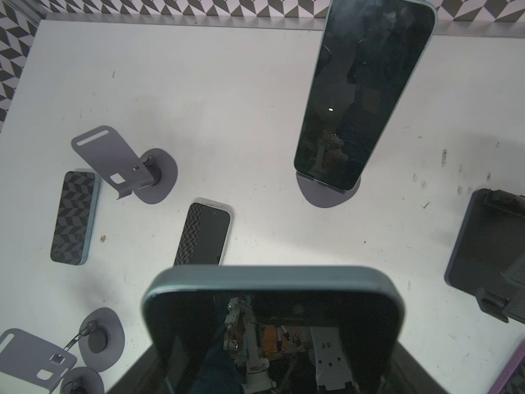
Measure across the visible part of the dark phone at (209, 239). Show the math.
Actual size: about 6.9 cm
Endpoints: (182, 232), (225, 244)
Size in pixels = sqrt((225 - 182)^2 + (244 - 232)^2) = 45 px
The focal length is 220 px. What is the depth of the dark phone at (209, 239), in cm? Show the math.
Depth = focal length * actual size / size in pixels = 220 * 6.9 / 45 = 33.7 cm
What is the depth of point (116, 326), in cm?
33.7
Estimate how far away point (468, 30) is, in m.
0.310
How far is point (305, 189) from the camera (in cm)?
30.8
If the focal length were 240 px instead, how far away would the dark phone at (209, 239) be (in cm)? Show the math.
Depth = focal length * actual size / size in pixels = 240 * 6.9 / 45 = 36.8 cm
